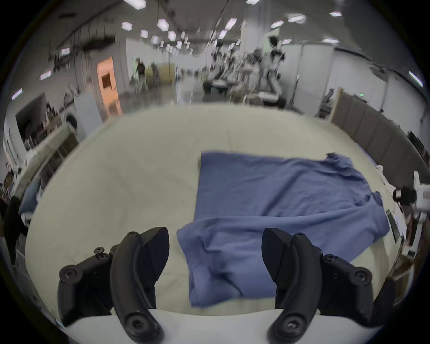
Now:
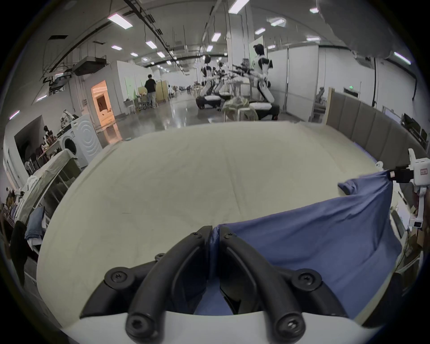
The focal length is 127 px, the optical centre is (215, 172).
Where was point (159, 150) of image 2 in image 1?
[159, 123]
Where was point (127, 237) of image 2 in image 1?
[115, 201]
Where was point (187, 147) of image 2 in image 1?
[188, 122]
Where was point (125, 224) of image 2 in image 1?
[115, 189]
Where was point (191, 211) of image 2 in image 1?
[183, 180]
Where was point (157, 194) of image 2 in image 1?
[152, 162]
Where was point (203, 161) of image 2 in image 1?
[202, 136]
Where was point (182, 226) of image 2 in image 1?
[172, 193]
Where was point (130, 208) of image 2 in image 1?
[122, 174]
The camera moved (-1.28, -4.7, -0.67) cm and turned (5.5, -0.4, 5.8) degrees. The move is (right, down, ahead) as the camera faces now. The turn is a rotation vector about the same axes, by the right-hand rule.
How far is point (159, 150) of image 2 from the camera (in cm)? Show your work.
Same point in image 1: (159, 123)
Lens distortion: too large to triangulate
Depth: about 62.6 cm
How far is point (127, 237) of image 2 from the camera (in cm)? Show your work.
Same point in image 1: (115, 201)
Lens distortion: too large to triangulate
Depth: about 26.1 cm
